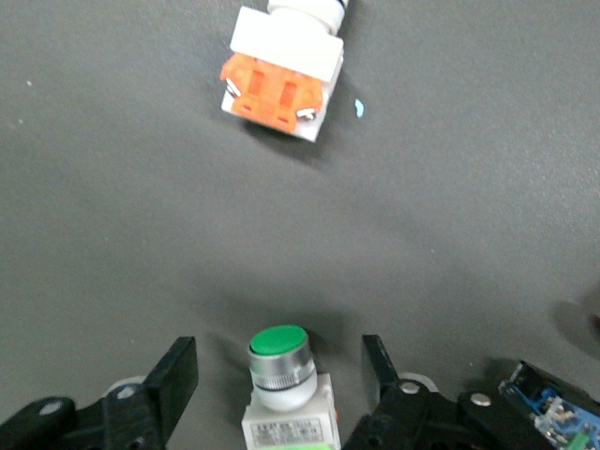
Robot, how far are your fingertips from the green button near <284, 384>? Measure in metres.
That's about 0.015 metres.
